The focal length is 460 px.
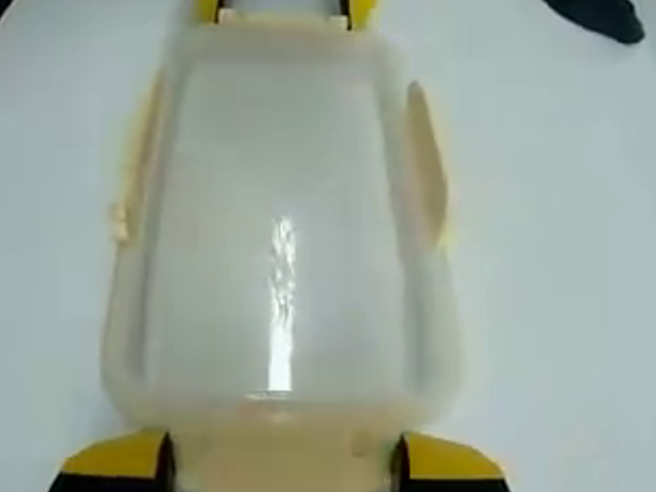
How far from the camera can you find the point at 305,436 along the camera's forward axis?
11.6cm

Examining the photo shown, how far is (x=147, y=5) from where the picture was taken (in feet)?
0.720

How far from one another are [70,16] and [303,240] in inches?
7.70

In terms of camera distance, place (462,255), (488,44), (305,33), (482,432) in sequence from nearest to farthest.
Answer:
(482,432)
(462,255)
(305,33)
(488,44)

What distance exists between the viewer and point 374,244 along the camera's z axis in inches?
6.68

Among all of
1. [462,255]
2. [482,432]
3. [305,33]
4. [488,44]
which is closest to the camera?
[482,432]

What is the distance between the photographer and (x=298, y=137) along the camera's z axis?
18.8cm

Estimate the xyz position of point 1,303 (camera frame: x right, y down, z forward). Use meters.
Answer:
(-0.120, 0.024, 0.137)

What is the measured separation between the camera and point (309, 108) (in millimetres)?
196

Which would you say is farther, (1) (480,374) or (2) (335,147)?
(2) (335,147)

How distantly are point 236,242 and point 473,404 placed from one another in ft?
0.342

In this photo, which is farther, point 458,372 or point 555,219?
point 555,219

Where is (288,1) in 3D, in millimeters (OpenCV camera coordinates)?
(-20, -142, 236)

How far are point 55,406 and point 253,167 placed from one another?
4.64 inches

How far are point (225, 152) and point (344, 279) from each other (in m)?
0.071

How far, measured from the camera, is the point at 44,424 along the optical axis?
0.403 feet

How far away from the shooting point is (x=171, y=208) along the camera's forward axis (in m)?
0.164

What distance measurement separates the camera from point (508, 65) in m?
0.241

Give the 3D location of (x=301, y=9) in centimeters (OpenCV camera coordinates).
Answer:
(-1.3, -13.3, 23.3)

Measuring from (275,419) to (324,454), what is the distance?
18 mm

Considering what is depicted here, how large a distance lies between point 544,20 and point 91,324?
340mm

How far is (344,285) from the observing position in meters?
0.161

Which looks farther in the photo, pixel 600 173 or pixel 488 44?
pixel 488 44
